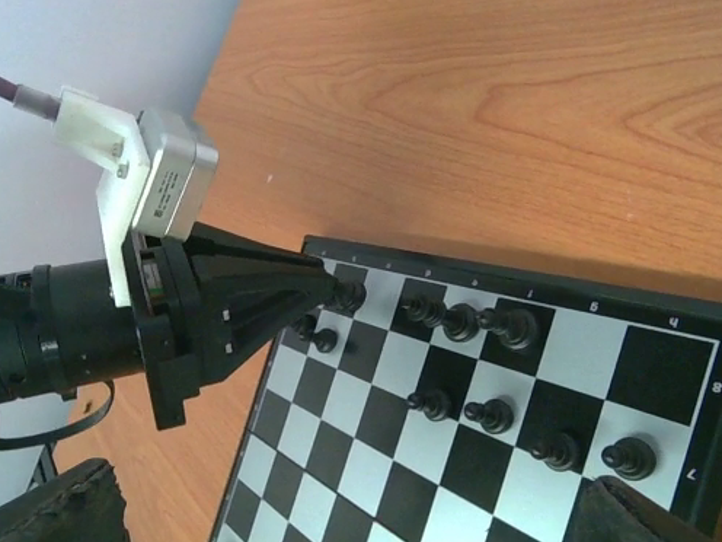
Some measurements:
sideways + vertical offset from gripper axis to the board at (x=398, y=529)
=> 22 millimetres right, 160 millimetres down
After going 310 millimetres forward, am I still short of the board at (x=398, y=529)? (yes/no)
=> no
Which side of the fingers is the corner square at (x=660, y=372) on, and how far over?
=> 115 millimetres right
